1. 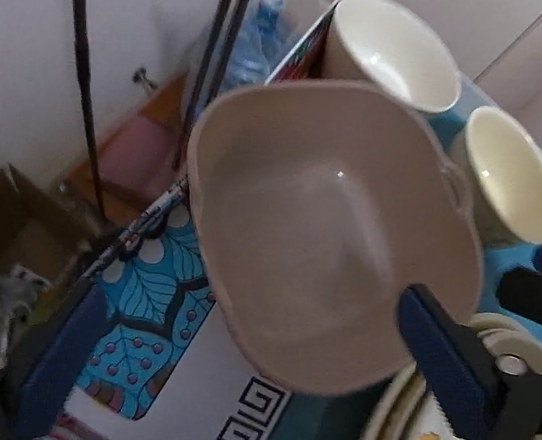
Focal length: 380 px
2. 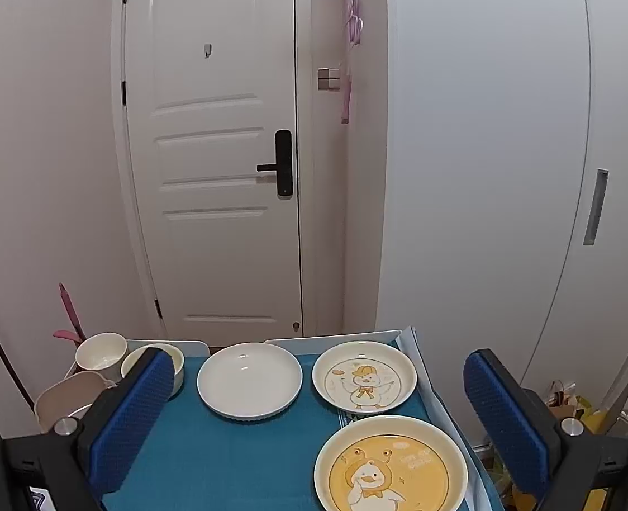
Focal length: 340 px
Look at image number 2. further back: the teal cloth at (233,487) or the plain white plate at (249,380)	the plain white plate
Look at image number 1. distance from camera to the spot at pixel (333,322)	19.0 centimeters
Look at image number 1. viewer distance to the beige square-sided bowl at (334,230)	21.1 centimeters
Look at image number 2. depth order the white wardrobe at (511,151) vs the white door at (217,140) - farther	the white door
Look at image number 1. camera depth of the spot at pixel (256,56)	71.5 centimeters
